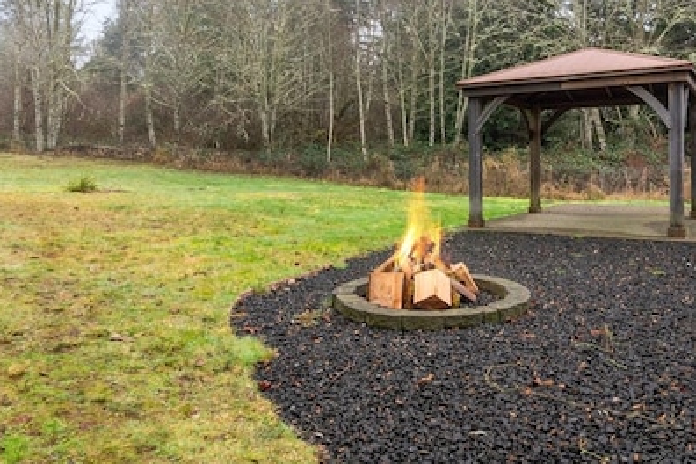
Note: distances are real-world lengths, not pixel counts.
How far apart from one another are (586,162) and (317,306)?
13317 mm

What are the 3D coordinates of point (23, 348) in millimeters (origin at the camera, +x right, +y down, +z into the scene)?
(-1811, 643, 3643)

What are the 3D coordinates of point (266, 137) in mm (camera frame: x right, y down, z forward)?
(-2649, -3154, 19667)

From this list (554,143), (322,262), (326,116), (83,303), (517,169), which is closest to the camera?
(83,303)

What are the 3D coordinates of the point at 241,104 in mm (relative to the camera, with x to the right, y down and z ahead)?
(-3702, -4552, 21010)

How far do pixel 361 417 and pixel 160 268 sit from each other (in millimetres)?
3477

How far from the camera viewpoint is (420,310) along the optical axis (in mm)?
4042

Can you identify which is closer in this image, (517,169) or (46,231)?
(46,231)

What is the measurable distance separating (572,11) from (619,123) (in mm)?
4011

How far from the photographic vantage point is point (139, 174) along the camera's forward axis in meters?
16.2

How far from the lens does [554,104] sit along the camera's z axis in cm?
980

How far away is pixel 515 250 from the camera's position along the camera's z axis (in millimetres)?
6565

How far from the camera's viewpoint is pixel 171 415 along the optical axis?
2.83 metres

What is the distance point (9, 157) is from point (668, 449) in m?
21.1

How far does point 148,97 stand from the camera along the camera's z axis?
22436 millimetres

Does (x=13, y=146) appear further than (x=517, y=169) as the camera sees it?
Yes

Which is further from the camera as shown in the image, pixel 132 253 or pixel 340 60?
pixel 340 60

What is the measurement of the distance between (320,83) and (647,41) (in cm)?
1128

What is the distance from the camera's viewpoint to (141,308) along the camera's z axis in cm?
447

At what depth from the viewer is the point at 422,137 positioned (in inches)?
879

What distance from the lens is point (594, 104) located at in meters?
9.46

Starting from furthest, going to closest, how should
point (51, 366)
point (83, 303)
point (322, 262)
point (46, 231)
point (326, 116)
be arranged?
point (326, 116) → point (46, 231) → point (322, 262) → point (83, 303) → point (51, 366)

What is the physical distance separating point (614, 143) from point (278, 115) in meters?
11.8
